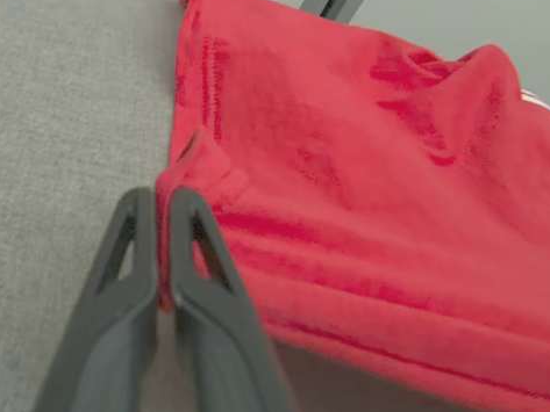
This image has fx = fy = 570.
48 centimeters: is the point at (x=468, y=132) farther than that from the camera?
no
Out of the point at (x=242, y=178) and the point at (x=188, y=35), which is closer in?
The point at (x=242, y=178).
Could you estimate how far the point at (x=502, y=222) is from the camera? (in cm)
Roughly 25.0 centimeters from the viewpoint.
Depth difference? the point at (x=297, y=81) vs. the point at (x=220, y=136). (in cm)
My estimate is 3.4 centimeters.
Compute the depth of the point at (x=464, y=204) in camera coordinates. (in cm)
The point at (x=464, y=204) sits about 24.3 centimeters away.
